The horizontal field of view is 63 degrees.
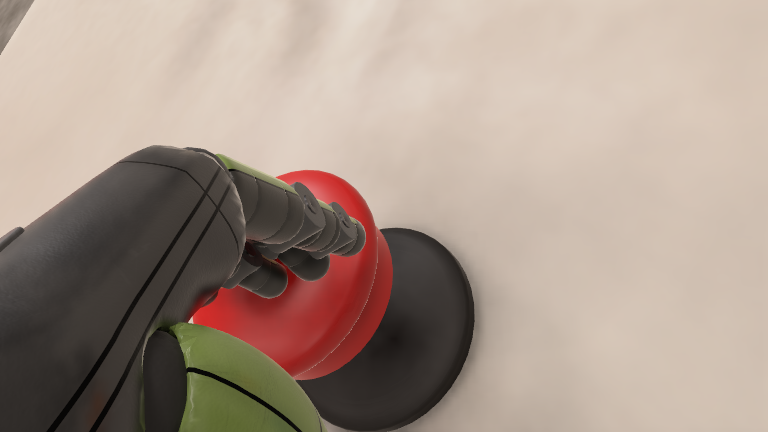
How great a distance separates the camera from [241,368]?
0.325ft

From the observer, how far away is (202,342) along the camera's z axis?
98 millimetres

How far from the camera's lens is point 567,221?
334mm

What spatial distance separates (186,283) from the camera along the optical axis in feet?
0.352

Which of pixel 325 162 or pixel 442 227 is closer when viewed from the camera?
pixel 442 227

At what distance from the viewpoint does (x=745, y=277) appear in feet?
0.910

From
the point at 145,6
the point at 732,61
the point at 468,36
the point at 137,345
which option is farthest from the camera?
the point at 145,6

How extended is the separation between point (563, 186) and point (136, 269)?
11.12 inches

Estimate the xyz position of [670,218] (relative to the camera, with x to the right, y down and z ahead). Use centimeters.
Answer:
(13.9, 0.1, 30.6)

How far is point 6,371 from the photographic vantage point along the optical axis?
72mm

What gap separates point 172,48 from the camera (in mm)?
648

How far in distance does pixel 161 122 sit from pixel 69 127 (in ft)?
0.552

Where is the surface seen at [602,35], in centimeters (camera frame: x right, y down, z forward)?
(12.9, -10.7, 37.3)

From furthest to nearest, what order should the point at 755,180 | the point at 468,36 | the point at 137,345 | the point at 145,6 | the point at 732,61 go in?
the point at 145,6
the point at 468,36
the point at 732,61
the point at 755,180
the point at 137,345

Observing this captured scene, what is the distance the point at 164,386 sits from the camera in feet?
0.299

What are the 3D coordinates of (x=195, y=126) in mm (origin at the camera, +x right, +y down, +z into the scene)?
(-168, -80, 562)

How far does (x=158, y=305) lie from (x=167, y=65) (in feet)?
1.949

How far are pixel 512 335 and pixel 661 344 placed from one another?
0.071m

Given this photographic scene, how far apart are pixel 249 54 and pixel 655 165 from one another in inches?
14.81

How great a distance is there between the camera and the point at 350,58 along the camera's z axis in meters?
0.488

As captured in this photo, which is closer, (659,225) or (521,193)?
(659,225)

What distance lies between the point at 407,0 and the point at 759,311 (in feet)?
1.078

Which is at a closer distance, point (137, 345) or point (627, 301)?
point (137, 345)
